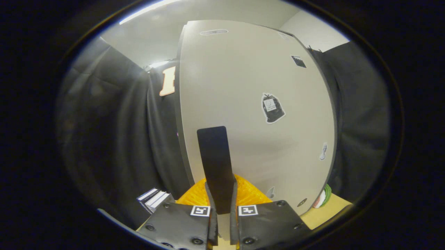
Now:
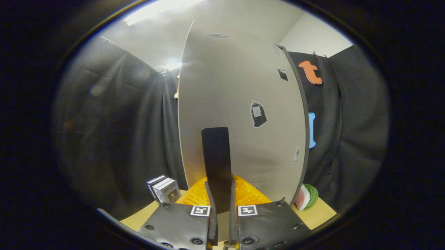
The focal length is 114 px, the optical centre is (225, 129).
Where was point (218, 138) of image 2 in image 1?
moved
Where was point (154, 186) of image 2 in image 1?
[147, 204]
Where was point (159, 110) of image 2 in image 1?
[143, 110]
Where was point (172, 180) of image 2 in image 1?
[166, 194]
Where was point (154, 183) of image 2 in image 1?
[146, 199]
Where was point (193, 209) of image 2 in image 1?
on the gripper
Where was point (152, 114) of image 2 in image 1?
[135, 114]
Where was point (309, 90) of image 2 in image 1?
hidden
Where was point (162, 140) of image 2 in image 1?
[148, 145]
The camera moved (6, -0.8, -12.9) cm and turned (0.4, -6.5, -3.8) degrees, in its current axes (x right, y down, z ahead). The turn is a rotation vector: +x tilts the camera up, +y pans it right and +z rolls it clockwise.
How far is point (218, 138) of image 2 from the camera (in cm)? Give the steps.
Same point in image 1: it moved, so can't triangulate
Estimated depth ≈ 12.7 cm
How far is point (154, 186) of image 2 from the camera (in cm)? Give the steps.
Same point in image 1: (147, 204)
Lens distortion: too large to triangulate
Estimated depth ≈ 42.5 cm
